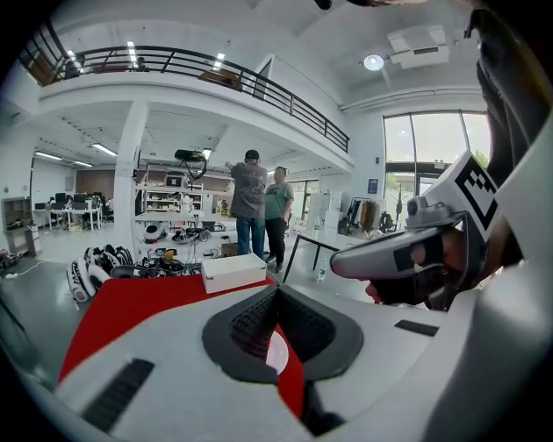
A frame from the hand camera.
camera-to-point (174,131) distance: 2.27 meters
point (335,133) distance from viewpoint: 3.49 meters
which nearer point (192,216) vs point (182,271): point (182,271)
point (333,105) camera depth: 3.39 meters
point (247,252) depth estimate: 1.60 meters
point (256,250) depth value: 1.68 meters
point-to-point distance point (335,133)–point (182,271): 5.02 meters
